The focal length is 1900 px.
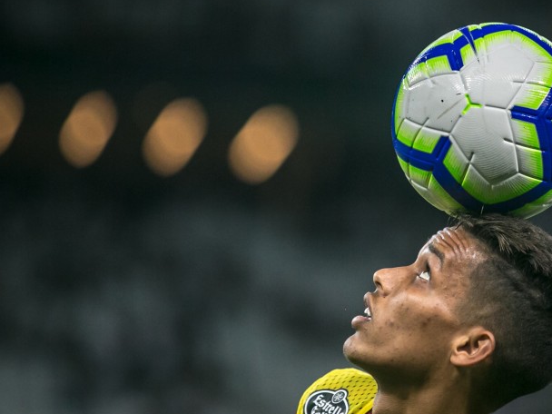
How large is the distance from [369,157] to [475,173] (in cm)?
1802

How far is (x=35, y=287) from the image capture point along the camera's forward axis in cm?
2020

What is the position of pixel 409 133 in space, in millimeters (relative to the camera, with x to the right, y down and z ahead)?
(416, -227, 5903)

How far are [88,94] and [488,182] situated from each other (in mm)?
15758

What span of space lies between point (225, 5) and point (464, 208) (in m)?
15.6

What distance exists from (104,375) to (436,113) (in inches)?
548

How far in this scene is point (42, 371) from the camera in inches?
762

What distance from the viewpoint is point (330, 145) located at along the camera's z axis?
926 inches

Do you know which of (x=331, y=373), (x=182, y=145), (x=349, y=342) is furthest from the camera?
(x=182, y=145)

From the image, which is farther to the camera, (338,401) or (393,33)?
(393,33)

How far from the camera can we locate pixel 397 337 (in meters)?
5.42

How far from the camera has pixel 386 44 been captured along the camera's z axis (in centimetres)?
2160

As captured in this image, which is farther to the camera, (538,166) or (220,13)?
(220,13)

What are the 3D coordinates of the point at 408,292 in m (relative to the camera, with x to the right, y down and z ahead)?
(0.38, 0.25, 5.51)

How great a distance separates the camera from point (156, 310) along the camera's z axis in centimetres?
2040

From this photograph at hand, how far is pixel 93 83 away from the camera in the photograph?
20.6 metres

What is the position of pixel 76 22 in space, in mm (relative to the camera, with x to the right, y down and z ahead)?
(-2146, -1990, 20541)

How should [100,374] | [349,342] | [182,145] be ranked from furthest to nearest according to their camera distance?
1. [182,145]
2. [100,374]
3. [349,342]

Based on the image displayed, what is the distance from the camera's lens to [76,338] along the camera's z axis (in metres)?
19.9

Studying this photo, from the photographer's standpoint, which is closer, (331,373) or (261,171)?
(331,373)

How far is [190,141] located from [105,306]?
3.31 metres

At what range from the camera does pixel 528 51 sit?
228 inches

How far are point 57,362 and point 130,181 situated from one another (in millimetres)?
3606
